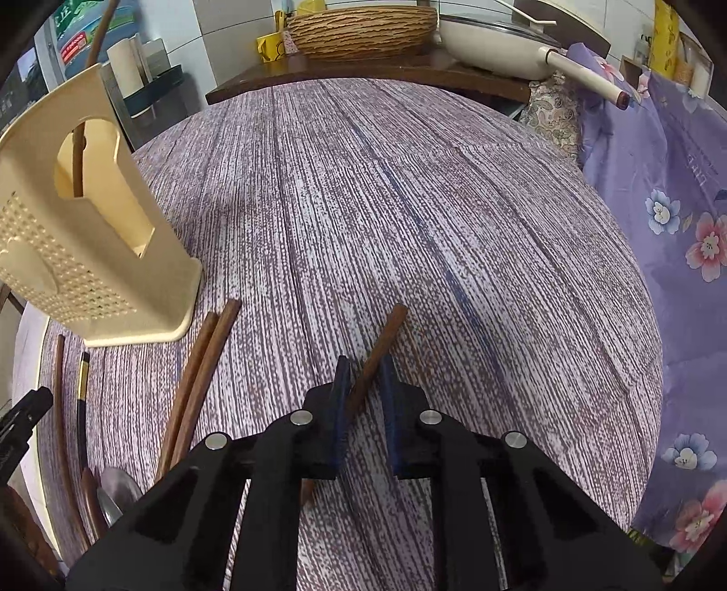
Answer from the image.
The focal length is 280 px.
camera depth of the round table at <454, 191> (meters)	0.190
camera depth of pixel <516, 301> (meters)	0.141
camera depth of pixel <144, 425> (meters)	0.113
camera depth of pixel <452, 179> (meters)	0.199
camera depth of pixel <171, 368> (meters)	0.132
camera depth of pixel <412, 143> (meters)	0.233
